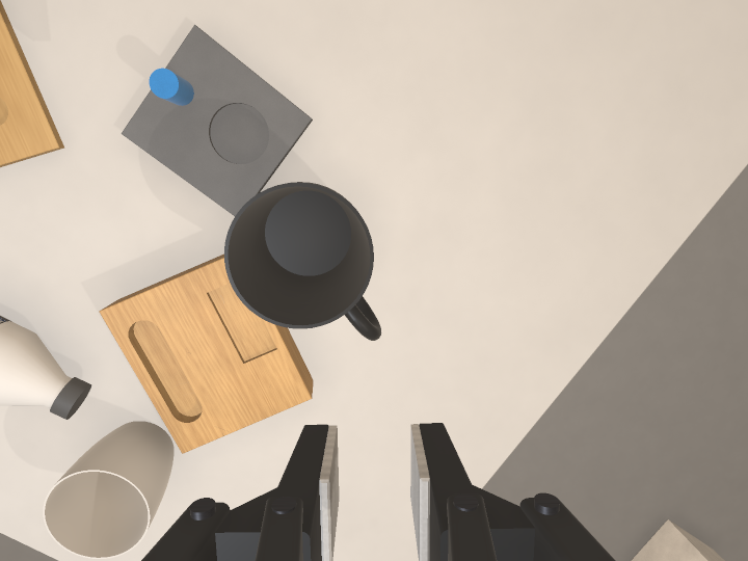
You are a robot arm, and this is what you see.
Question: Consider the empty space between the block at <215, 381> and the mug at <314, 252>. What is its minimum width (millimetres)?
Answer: approx. 9 millimetres

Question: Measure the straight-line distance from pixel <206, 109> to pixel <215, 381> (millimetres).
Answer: approx. 207 millimetres

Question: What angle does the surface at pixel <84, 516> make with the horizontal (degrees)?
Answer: approx. 87 degrees

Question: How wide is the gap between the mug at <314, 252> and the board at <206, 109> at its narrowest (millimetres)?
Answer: approx. 12 millimetres

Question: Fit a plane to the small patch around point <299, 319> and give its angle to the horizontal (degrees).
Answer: approx. 89 degrees

